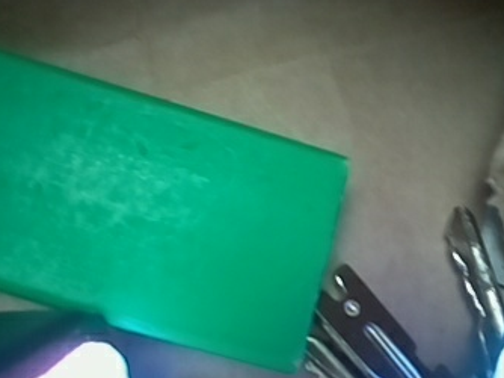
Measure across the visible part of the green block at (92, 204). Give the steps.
Physical size ~ 2.8 cm
Edges: (61, 306), (128, 90)
Size in the image = sqrt((128 - 61)**2 + (306 - 90)**2) = 226 px
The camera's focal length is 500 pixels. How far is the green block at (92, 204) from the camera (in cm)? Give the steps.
Depth = focal length * physical size / size in the image = 500 * 2.8 / 226 = 6.2 cm
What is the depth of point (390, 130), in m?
0.09
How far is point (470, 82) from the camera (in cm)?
9.1
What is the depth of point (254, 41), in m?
0.09
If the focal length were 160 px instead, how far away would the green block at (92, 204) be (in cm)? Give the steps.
Depth = focal length * physical size / size in the image = 160 * 2.8 / 226 = 2.0 cm
